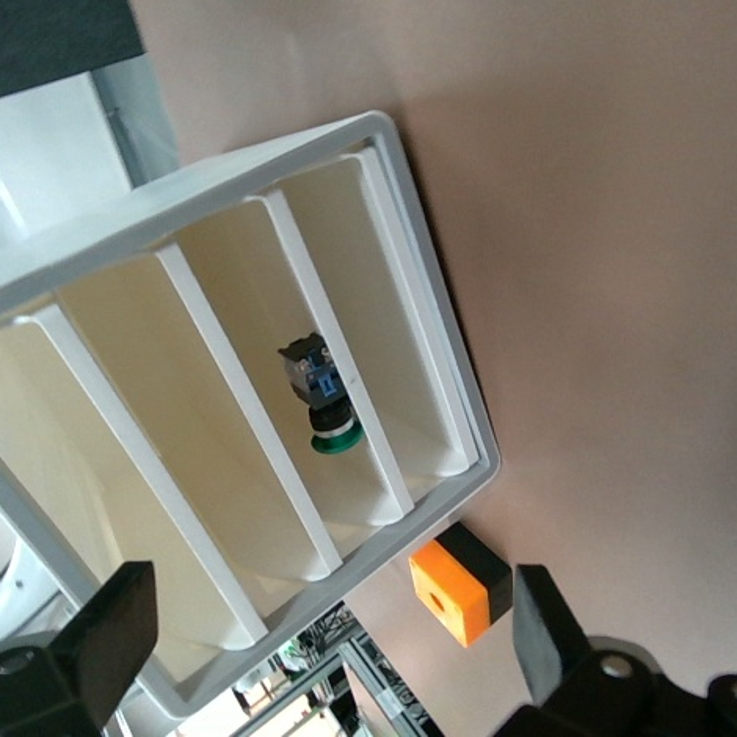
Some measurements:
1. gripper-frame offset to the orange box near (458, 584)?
8.8 cm to the right, 17.0 cm down, 37.7 cm forward.
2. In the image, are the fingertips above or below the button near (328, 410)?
Below.
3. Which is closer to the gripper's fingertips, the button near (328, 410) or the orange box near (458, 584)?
The button.
